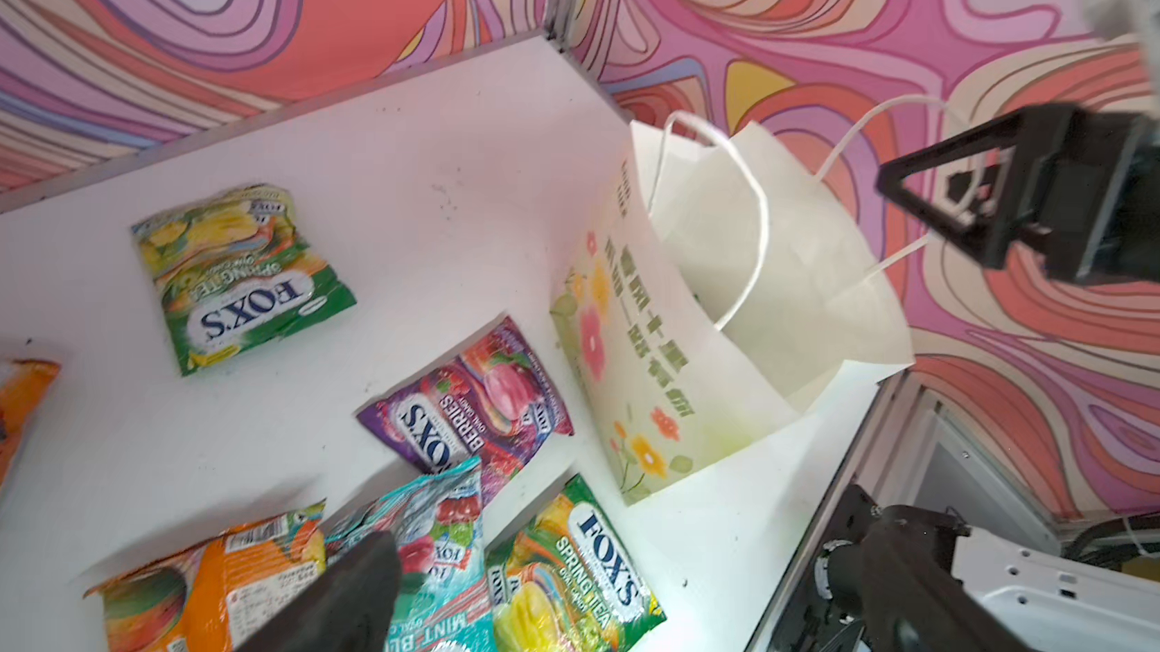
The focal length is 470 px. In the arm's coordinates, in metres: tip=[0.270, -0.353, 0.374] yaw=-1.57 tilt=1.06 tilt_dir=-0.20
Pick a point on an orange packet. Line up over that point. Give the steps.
Orange packet: at (185, 607)
Where the gripper would land: (474, 597)
Offset right in the image ≈ -0.176 m
Offset up in the image ≈ -0.005 m
Image right, in the arm's axes = (cos(yaw), sin(yaw)) = (cos(-1.57), sin(-1.57)) = (0.001, -1.000)
Image up, in the arm's axes = (-sin(yaw), cos(yaw)) = (1.000, 0.001)
Move = offset right × image right + offset up × image up = -0.176 × (0.001, -1.000) + (-0.005) × (1.000, 0.001) = (-0.005, 0.176) m
Target = tip + move = (0.270, -0.353) + (-0.005, 0.176) = (0.265, -0.177) m
Length of the move = √((-0.005)² + 0.176²) = 0.176 m
Lined up before moving (within 0.02 m)? 0.176 ≥ 0.02, so no
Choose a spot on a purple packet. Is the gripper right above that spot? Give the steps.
Purple packet: at (481, 404)
Where the gripper would land: (474, 597)
Offset right in the image ≈ -0.016 m
Offset up in the image ≈ 0.139 m
Image right, in the arm's axes = (cos(yaw), sin(yaw)) = (cos(-1.57), sin(-1.57)) = (0.001, -1.000)
Image up, in the arm's axes = (-sin(yaw), cos(yaw)) = (1.000, 0.001)
Move = offset right × image right + offset up × image up = -0.016 × (0.001, -1.000) + 0.139 × (1.000, 0.001) = (0.139, 0.016) m
Target = tip + move = (0.270, -0.353) + (0.139, 0.016) = (0.409, -0.337) m
Length of the move = √(0.139² + 0.016²) = 0.140 m
Lined up (within 0.02 m)? 0.140 ≥ 0.02, so no
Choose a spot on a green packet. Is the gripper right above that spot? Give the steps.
Green packet: at (245, 287)
Where the gripper would land: (474, 597)
Offset right in the image ≈ -0.223 m
Offset up in the image ≈ 0.212 m
Image right, in the arm's axes = (cos(yaw), sin(yaw)) = (cos(-1.57), sin(-1.57)) = (0.001, -1.000)
Image up, in the arm's axes = (-sin(yaw), cos(yaw)) = (1.000, 0.001)
Move = offset right × image right + offset up × image up = -0.223 × (0.001, -1.000) + 0.212 × (1.000, 0.001) = (0.212, 0.223) m
Target = tip + move = (0.270, -0.353) + (0.212, 0.223) = (0.482, -0.130) m
Length of the move = √(0.212² + 0.223²) = 0.308 m
Lined up (within 0.02 m)? 0.308 ≥ 0.02, so no
